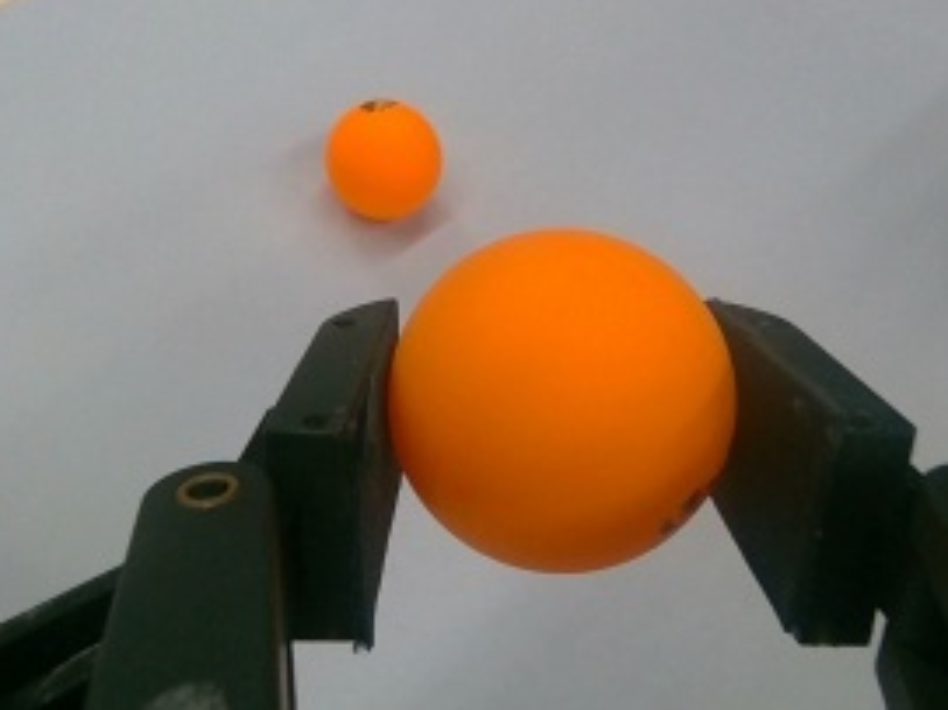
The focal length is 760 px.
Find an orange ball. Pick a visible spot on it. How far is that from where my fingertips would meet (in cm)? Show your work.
Where the fingertips would meet: at (540, 366), depth ≈ 11.2 cm
Orange ball: at (383, 159), depth ≈ 24.9 cm
Forward = object depth − fingertip depth = 24.9 − 11.2 = 13.7 cm
Right of the fingertips ≈ -3.9 cm
Down from the fingertips ≈ -6.6 cm
Distance = √(forward² + right² + down²) = √(13.7² + (-3.9)² + (-6.6)²) = 15.7 cm
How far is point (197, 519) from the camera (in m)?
0.067
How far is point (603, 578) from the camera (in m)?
0.229
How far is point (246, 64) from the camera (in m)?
0.301
